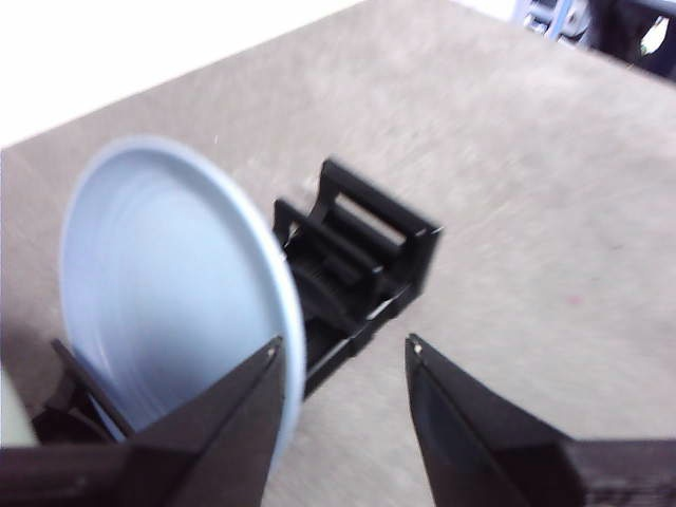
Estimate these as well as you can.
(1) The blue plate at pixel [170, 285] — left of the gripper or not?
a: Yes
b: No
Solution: a
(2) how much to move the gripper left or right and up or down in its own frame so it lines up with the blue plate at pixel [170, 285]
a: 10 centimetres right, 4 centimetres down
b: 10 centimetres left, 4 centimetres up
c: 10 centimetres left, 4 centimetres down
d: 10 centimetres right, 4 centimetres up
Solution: c
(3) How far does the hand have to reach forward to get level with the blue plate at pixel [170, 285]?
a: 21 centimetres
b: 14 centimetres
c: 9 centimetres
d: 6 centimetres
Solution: b
